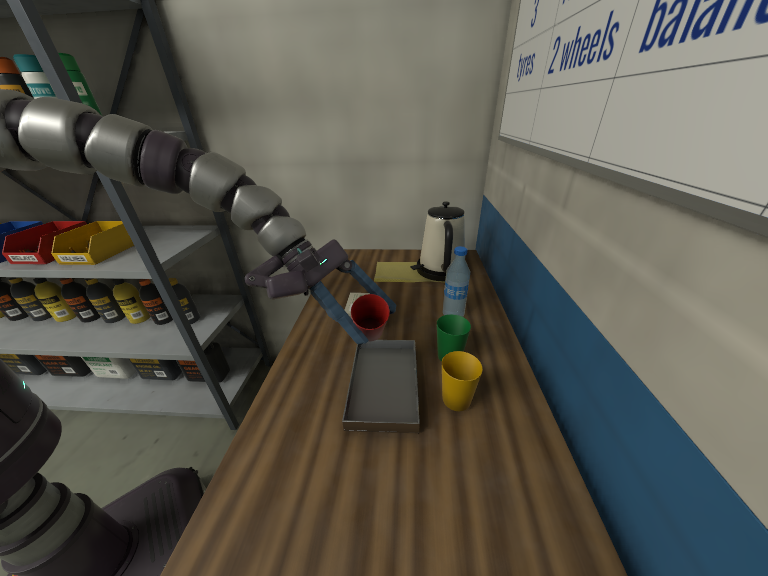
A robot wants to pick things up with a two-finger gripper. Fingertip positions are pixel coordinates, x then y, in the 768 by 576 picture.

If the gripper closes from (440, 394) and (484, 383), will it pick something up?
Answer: Yes

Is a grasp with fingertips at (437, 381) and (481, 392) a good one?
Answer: Yes

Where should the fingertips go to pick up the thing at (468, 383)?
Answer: [[437, 384], [482, 391]]

